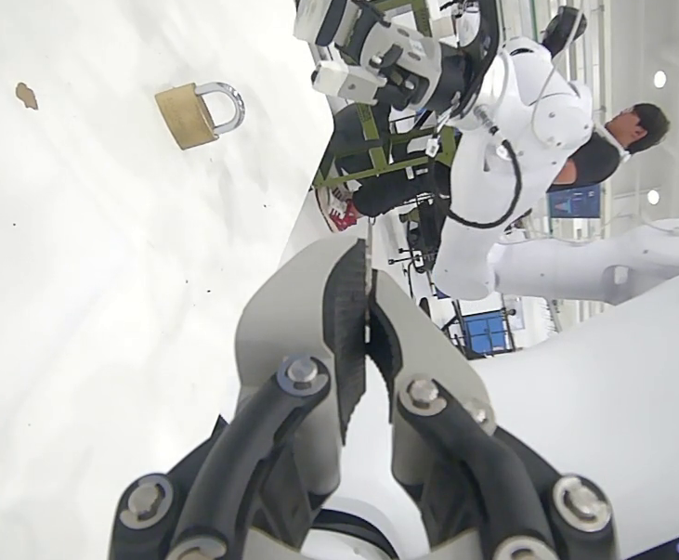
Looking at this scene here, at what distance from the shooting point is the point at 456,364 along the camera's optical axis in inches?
3.81

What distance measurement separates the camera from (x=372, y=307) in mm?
115

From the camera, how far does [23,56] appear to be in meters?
0.244

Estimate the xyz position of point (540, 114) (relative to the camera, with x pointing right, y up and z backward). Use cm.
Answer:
(18.0, 14.9, -38.3)

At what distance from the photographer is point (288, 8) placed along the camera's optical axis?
66.4 cm

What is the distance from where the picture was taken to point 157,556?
2.70 inches

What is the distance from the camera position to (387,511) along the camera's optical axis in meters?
0.363

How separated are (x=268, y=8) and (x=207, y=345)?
473 mm

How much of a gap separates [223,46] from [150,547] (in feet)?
1.611

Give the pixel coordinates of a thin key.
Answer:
(369, 265)

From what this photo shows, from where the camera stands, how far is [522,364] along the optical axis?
1.458 ft

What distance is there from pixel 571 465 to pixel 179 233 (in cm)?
36.4

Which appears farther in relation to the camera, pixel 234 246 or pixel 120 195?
pixel 234 246

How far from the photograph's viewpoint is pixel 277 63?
0.589 m

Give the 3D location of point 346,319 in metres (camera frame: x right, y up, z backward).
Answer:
(0.002, -0.010, -0.111)

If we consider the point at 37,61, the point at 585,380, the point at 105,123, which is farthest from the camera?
the point at 585,380

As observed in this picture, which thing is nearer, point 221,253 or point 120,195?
point 120,195

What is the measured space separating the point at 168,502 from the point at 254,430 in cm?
1.8
